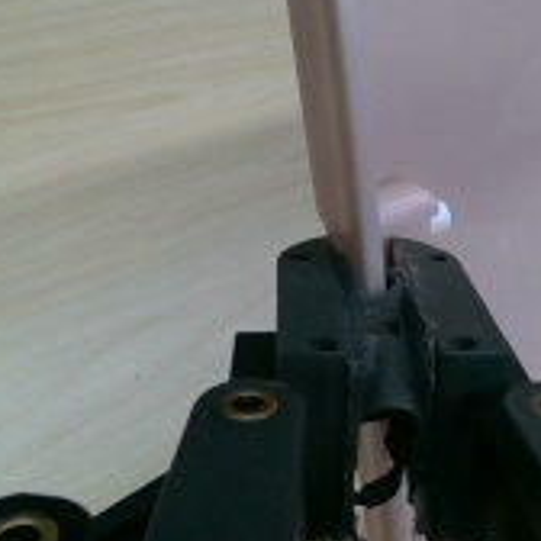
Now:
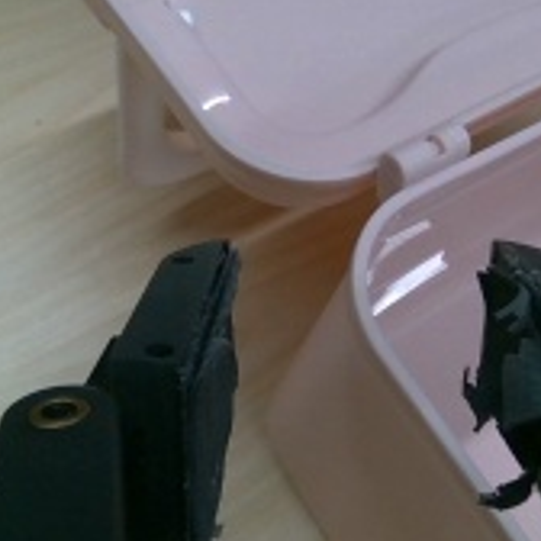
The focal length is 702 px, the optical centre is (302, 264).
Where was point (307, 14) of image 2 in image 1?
hidden
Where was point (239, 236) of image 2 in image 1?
hidden
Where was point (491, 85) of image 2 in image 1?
out of view
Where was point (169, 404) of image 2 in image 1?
on the gripper
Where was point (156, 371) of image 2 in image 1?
on the gripper
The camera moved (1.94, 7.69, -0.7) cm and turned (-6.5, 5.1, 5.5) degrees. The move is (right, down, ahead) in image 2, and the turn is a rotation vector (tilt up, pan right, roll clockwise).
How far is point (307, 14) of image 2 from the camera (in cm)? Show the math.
In image 1: hidden, so can't triangulate
Estimated depth ≈ 20.5 cm
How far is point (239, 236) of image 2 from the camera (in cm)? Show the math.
In image 1: hidden, so can't triangulate
Estimated depth ≈ 27.7 cm
